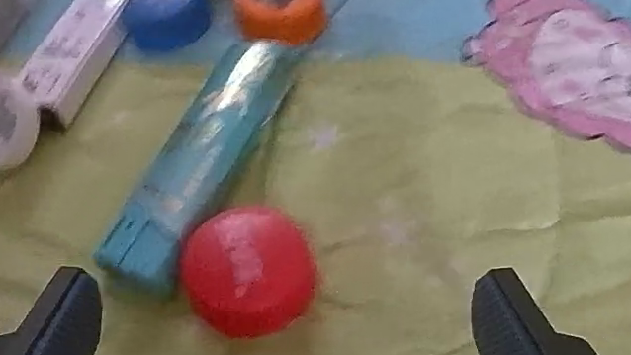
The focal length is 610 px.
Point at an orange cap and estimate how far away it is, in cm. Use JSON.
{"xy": [278, 5], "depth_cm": 19.3}
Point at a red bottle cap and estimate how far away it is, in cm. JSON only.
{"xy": [250, 277], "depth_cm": 12.8}
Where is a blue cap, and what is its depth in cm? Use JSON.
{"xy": [167, 14], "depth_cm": 19.7}
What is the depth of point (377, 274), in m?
0.14
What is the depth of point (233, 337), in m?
0.13
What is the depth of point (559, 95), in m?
0.17
